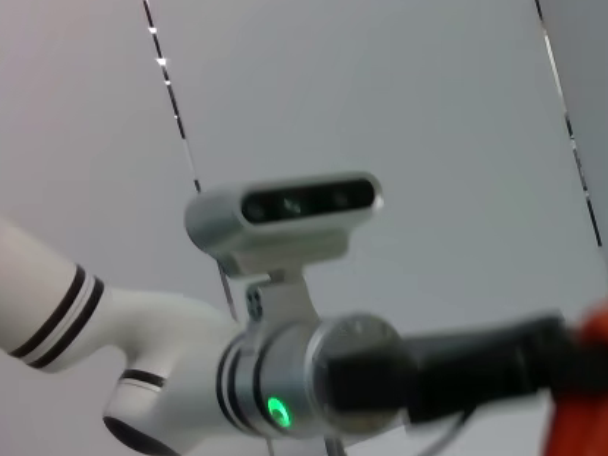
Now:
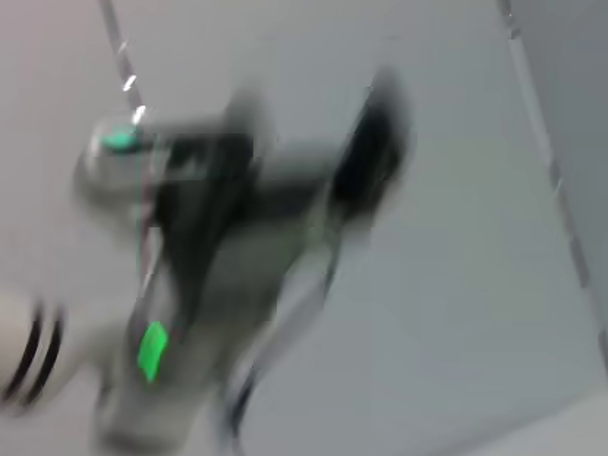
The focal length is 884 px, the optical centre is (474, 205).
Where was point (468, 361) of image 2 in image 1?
[482, 303]
